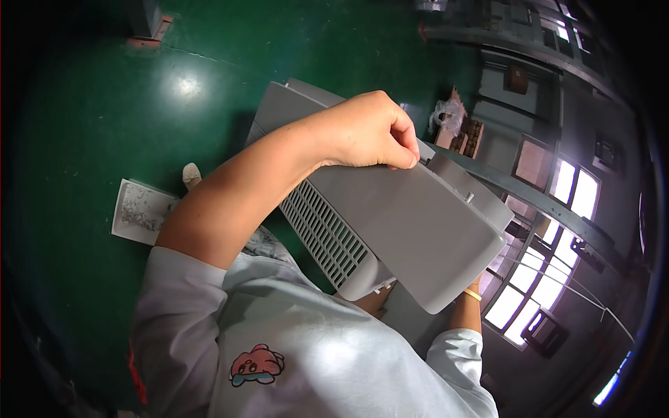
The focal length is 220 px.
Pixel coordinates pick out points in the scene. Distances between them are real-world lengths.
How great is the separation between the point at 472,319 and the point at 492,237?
321mm

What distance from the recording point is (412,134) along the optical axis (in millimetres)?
195

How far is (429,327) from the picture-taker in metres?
1.979

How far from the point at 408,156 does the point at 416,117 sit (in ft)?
7.844

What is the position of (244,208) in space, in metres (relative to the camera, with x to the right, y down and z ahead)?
(-0.068, -0.007, 0.161)

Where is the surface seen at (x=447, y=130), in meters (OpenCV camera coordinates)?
(1.467, -1.085, 2.212)

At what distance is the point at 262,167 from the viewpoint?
152mm

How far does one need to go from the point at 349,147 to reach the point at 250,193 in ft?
0.282

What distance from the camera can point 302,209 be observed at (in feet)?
1.158

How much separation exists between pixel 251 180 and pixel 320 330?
168mm

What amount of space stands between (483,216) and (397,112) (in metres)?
0.136

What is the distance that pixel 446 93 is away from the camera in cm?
212.4

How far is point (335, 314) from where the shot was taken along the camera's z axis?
0.860 ft

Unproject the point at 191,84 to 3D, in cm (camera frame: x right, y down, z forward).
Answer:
(-63.7, -61.2, 68.6)

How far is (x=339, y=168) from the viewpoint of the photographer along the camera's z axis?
11.33 inches

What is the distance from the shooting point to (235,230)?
168 millimetres

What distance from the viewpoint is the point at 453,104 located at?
1931mm

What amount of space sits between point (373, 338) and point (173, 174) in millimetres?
1050
